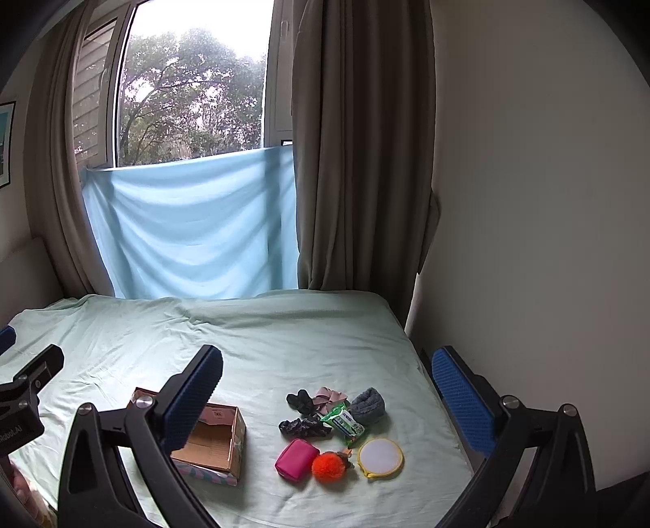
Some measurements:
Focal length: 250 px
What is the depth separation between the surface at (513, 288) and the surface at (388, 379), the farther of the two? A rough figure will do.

16 centimetres

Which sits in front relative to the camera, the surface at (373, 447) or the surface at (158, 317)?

the surface at (373, 447)

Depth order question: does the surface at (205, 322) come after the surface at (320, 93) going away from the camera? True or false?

true

